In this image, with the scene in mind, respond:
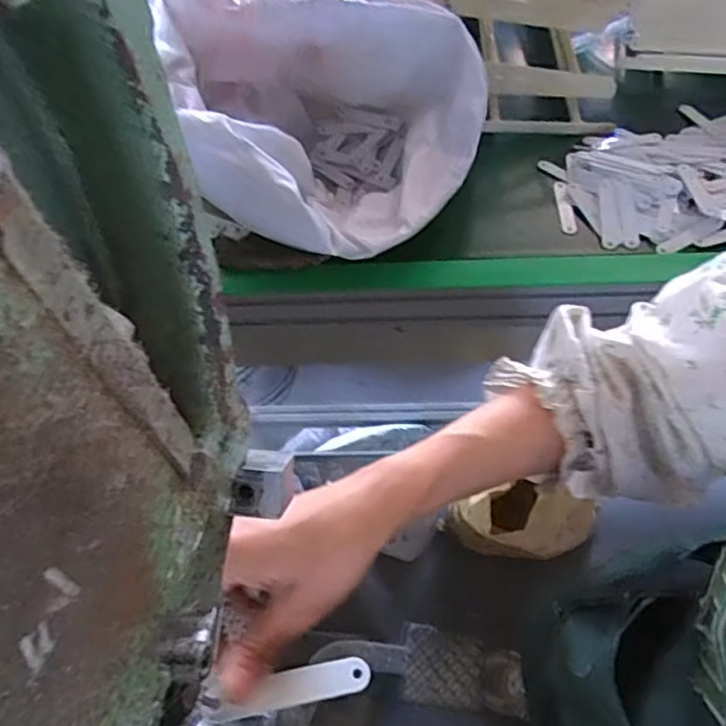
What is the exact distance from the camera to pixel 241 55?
772 mm

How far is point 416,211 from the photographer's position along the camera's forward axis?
0.707 meters

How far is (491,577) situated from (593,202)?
85.4 centimetres

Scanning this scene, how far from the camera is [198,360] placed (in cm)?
20.6

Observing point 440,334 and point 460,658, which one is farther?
point 460,658

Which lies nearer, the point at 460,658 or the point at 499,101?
the point at 499,101

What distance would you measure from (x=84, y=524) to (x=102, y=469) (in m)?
0.012

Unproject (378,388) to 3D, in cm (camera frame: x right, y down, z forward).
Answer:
(3.7, 6.1, 148.0)

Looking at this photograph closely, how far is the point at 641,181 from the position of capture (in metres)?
0.761

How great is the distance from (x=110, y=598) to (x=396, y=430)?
1288 millimetres

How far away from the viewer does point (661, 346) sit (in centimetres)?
31.7

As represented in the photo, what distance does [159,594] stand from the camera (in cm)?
16.4

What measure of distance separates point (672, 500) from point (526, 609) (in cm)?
102.0

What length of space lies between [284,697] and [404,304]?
0.501 m

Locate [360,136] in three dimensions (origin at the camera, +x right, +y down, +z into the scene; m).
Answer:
(-0.003, -0.308, 0.857)

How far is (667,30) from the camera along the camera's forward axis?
833 millimetres

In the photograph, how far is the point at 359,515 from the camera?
312 millimetres

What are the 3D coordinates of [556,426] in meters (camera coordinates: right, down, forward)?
(0.106, 0.035, 0.342)

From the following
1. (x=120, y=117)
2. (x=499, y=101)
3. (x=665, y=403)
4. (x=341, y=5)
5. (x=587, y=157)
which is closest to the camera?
(x=120, y=117)

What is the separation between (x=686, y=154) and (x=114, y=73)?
0.813 metres

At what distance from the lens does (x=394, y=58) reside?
0.732 metres

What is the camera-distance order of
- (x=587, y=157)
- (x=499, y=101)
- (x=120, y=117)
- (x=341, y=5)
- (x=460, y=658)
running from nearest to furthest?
1. (x=120, y=117)
2. (x=341, y=5)
3. (x=587, y=157)
4. (x=499, y=101)
5. (x=460, y=658)
